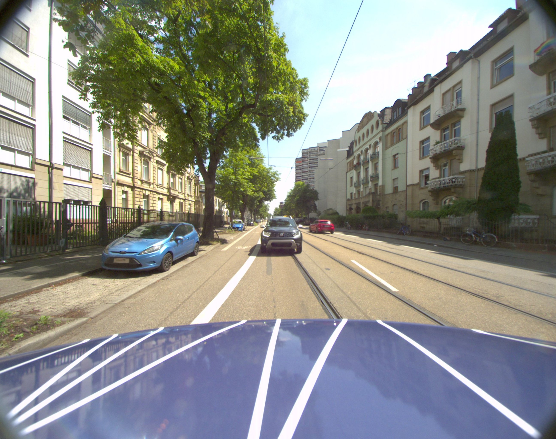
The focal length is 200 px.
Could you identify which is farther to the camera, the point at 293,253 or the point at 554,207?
the point at 554,207

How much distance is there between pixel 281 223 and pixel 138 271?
5.85 m

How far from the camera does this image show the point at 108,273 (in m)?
5.02

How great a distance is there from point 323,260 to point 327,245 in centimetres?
442

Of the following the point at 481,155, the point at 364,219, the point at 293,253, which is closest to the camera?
the point at 293,253

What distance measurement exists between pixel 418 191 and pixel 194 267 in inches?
1045

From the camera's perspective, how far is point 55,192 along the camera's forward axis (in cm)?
1270

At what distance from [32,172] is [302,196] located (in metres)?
54.0

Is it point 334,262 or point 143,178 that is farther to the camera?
point 143,178

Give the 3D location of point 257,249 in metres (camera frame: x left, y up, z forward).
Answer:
(1.12, -1.48, 10.34)

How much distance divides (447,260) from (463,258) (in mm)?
1388

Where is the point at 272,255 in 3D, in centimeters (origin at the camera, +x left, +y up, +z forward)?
(30, -150, 872)

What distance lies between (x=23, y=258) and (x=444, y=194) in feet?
94.2

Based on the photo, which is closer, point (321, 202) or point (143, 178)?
point (143, 178)

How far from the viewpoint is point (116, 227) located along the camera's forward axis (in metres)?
10.4

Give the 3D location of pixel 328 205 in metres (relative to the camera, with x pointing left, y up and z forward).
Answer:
(-15.22, 4.92, 59.57)

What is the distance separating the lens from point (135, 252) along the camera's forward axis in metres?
5.36

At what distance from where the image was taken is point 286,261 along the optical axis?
25.4ft

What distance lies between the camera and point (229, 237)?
1707 centimetres

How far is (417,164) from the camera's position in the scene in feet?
78.1

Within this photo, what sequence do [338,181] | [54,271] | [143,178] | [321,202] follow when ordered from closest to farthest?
1. [54,271]
2. [143,178]
3. [338,181]
4. [321,202]

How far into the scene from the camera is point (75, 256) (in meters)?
7.76

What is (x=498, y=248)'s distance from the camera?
33.5 feet
